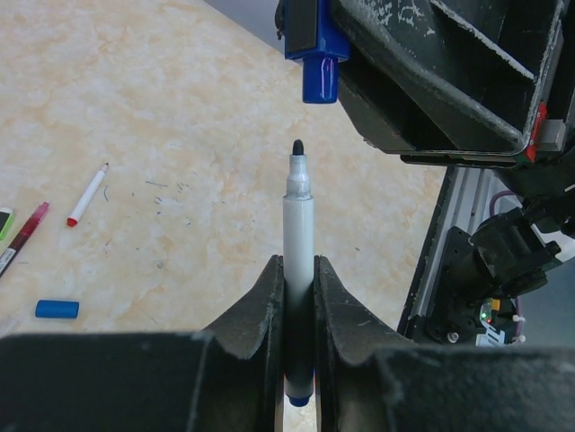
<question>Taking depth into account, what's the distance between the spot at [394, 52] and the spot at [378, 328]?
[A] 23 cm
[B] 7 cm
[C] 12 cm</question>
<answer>B</answer>
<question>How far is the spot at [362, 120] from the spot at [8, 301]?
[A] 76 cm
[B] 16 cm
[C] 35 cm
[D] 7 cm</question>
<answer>C</answer>
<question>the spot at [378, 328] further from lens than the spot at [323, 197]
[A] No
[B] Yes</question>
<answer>A</answer>
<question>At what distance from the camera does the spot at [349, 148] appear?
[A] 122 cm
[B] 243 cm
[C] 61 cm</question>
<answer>C</answer>
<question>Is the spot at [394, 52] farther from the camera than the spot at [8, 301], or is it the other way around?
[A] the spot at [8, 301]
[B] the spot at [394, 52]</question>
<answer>A</answer>
